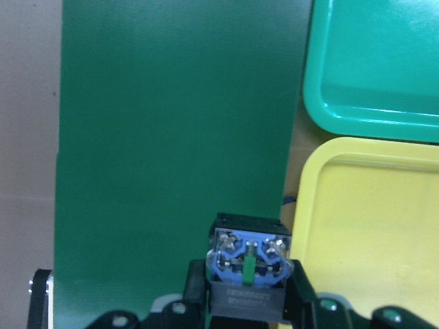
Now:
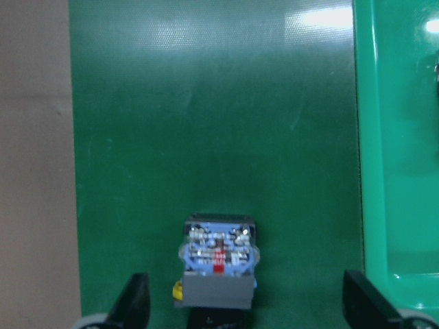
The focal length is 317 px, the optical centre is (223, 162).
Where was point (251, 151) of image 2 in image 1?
out of view
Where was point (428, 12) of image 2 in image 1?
out of view
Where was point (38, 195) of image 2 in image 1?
out of view
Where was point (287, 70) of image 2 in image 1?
out of view
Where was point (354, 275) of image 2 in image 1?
on the gripper
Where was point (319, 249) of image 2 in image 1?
[273, 23]
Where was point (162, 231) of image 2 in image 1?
out of view
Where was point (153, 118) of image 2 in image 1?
out of view
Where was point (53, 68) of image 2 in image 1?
out of view
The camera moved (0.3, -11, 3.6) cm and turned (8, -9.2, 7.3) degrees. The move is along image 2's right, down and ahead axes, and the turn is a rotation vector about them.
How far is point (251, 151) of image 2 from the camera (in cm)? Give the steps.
Same point in image 1: out of view, so can't triangulate
Depth ≈ 16.5 cm
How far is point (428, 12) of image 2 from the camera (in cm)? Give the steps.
Same point in image 1: out of view, so can't triangulate
Depth ≈ 22.8 cm
